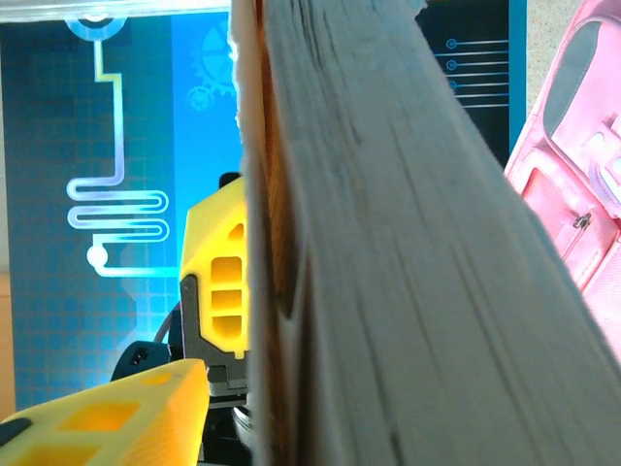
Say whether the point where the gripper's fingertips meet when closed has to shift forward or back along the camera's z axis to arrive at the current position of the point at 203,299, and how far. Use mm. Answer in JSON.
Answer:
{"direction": "forward", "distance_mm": 38}

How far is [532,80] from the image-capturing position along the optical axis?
1.850 feet

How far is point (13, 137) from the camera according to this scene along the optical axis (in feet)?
2.395

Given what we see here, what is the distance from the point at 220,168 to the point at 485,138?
1.567 ft

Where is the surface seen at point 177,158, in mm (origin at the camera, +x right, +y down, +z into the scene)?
(-250, -145, 703)

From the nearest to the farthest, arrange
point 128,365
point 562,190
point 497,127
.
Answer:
1. point 128,365
2. point 562,190
3. point 497,127

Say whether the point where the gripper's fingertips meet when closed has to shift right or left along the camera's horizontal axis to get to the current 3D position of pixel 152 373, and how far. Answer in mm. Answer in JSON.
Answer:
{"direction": "left", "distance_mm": 35}

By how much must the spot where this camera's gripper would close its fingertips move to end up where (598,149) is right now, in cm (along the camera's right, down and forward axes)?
(24.6, -11.0, 23.2)

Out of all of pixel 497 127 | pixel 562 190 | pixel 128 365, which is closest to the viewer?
pixel 128 365

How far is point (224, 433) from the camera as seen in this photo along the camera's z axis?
243 mm

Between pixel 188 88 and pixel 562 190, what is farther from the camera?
pixel 188 88

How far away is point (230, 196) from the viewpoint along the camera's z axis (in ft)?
0.424

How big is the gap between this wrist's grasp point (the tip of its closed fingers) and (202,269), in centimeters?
5.6

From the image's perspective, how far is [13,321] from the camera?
2.452ft

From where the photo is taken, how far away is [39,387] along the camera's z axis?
754mm

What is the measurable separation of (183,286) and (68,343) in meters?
0.775

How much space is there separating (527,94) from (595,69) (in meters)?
0.275

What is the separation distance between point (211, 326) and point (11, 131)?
84.3 centimetres

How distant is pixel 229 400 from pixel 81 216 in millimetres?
702

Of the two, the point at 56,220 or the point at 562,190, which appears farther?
the point at 56,220

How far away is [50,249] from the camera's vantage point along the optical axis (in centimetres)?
73.1

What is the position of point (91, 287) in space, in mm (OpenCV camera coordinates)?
(-425, 98, 727)

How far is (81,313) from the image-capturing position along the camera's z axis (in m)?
0.732

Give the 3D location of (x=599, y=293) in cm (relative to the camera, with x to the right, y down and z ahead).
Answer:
(24.8, 4.9, 32.5)

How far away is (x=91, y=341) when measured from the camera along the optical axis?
0.734 metres

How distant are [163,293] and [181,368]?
684 mm

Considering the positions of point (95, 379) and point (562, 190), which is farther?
point (95, 379)
